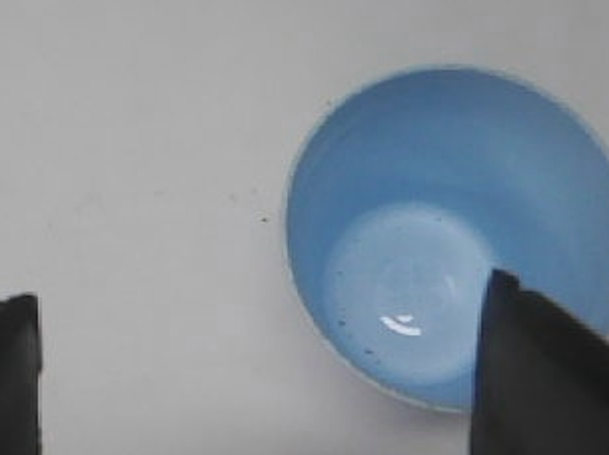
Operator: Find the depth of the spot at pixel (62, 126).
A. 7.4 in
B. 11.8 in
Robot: B. 11.8 in
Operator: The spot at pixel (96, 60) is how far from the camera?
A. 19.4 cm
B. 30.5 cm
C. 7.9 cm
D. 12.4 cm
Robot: B. 30.5 cm
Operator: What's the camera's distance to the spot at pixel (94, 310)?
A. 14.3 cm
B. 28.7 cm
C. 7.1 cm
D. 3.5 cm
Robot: B. 28.7 cm
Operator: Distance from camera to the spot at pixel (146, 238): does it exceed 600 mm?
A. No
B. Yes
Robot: A. No
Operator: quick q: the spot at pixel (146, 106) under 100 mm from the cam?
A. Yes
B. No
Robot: B. No
